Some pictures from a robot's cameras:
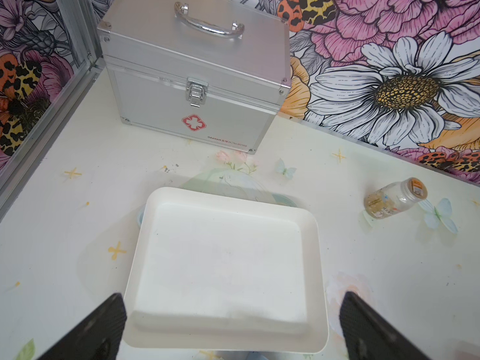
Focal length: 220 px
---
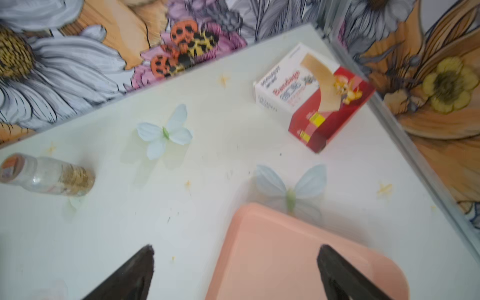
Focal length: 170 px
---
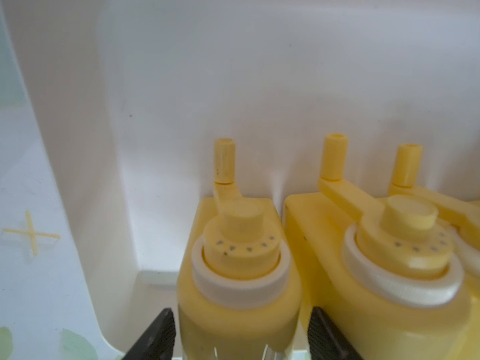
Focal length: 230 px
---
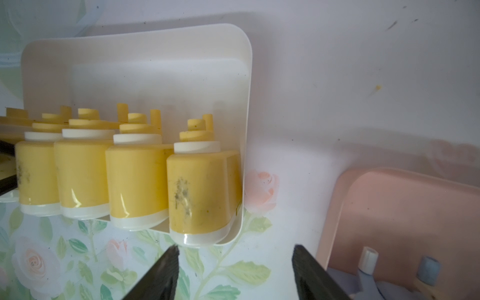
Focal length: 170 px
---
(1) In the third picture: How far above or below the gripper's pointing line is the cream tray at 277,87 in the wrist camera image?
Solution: Estimate: 0.081 m up.
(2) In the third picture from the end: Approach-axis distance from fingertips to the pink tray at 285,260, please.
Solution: That'd be 0.079 m.
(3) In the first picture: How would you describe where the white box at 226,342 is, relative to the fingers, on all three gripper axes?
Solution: To get to the white box at 226,342: 0.012 m to the left, 0.223 m down and 0.108 m forward.
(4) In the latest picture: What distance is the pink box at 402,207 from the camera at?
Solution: That's 0.159 m.
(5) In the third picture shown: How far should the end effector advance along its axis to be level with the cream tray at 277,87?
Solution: About 0.071 m.
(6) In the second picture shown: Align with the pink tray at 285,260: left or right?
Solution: Easy: right.
